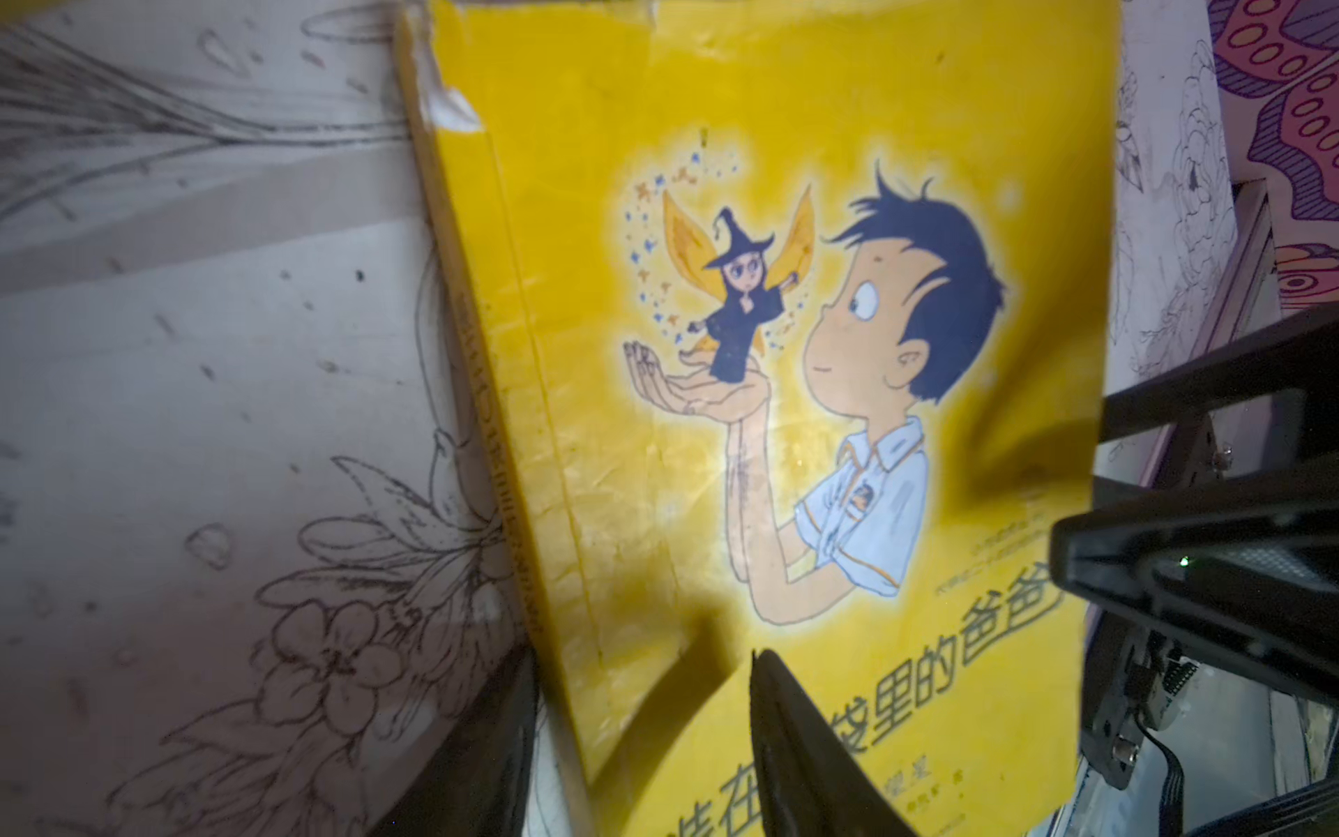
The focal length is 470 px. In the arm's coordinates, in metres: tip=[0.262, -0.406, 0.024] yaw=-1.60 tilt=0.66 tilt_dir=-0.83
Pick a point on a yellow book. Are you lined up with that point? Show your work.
Yellow book: at (774, 210)
Where the gripper would land, going straight down: (639, 680)
Error right in the image ~ 0.021 m
Error up in the image ~ 0.087 m
Image right, in the arm's axes = (cos(yaw), sin(yaw)) = (cos(-1.60), sin(-1.60)) = (-0.029, -1.000)
Image up, in the arm's axes = (-sin(yaw), cos(yaw)) = (1.000, -0.029)
Move = error right * image right + error up * image up = 0.021 * (-0.029, -1.000) + 0.087 * (1.000, -0.029) = (0.086, -0.024) m
Target = tip + move = (0.262, -0.406) + (0.086, -0.024) = (0.348, -0.430) m
Length of the move = sqrt(0.086**2 + (-0.024)**2) = 0.089 m
Lined up (within 0.02 m)? 0.089 >= 0.02, so no
